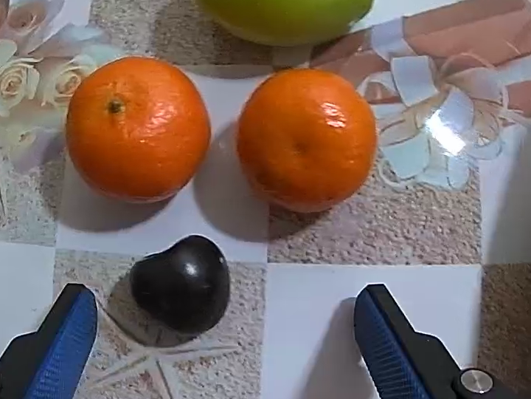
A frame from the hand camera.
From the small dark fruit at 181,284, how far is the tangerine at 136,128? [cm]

4.0 centimeters

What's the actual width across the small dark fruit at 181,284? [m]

0.024 meters

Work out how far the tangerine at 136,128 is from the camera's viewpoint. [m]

0.107 meters

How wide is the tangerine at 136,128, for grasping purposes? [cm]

3.8 centimeters

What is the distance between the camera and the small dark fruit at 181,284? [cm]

11.0 centimeters

